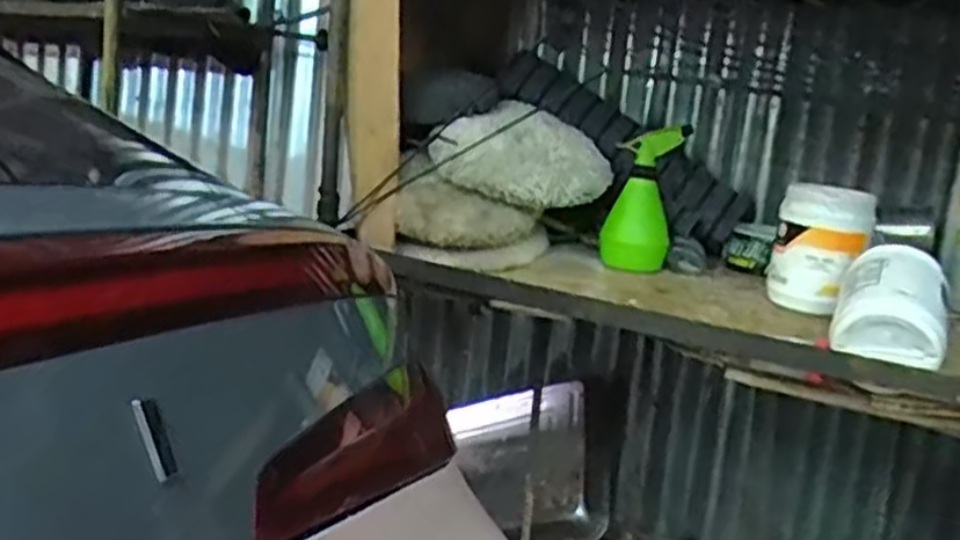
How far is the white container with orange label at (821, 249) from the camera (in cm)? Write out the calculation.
Endpoints: (833, 185), (807, 314)
True span ≈ 14.4 cm
Apparent span = √((833 − 807)² + (314 − 185)²) = 132 px
Focal length ≈ 860 px
Distance = focal length × true span / apparent span = 860 × 14.4 / 132 = 93.8 cm
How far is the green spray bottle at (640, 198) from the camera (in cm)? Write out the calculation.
Endpoints: (655, 129), (628, 272)
True span ≈ 18.4 cm
Apparent span = √((655 − 628)² + (272 − 129)²) = 146 px
Distance = focal length × true span / apparent span = 860 × 18.4 / 146 = 108.4 cm
